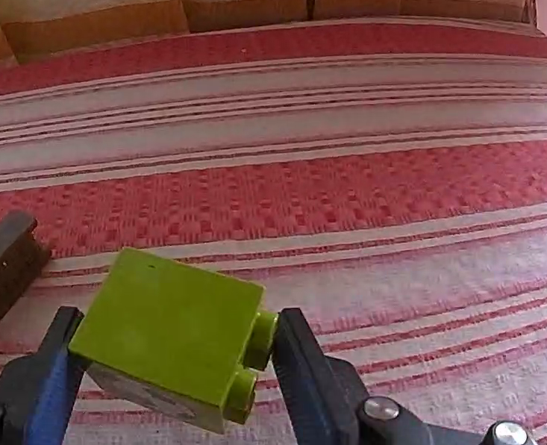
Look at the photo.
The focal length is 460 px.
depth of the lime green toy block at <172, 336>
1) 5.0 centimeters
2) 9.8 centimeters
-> 2)
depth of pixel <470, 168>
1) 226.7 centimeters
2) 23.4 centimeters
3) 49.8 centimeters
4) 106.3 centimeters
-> 2)
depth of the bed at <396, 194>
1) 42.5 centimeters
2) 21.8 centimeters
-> 2)
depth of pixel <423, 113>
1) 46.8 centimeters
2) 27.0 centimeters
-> 2)
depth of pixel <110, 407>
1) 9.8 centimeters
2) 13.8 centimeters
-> 2)
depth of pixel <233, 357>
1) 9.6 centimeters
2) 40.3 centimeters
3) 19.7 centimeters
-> 1)
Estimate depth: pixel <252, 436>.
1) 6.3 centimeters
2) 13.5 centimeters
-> 2)
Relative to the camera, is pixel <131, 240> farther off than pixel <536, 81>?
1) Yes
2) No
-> 2)
